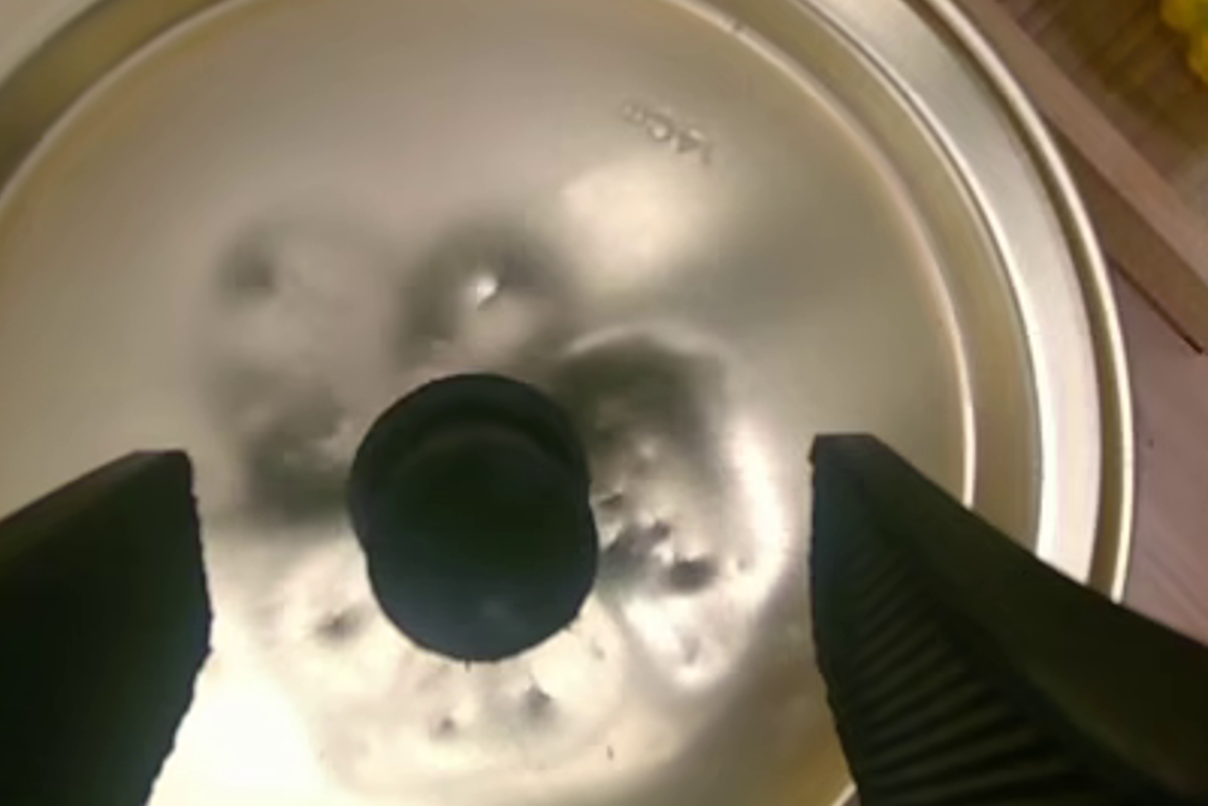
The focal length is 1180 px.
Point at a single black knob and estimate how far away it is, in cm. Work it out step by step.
Position in the image: (475, 514)
Endpoints: (363, 551), (591, 483)
Span in the image = sqrt((591 - 363)^2 + (551 - 483)^2) = 238 px
Actual span ≈ 2.4 cm
Distance = focal length * actual span / span in the image = 1180 * 2.4 / 238 = 11.9 cm
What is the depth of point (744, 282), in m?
0.151
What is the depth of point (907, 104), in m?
0.155
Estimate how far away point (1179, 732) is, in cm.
6.1
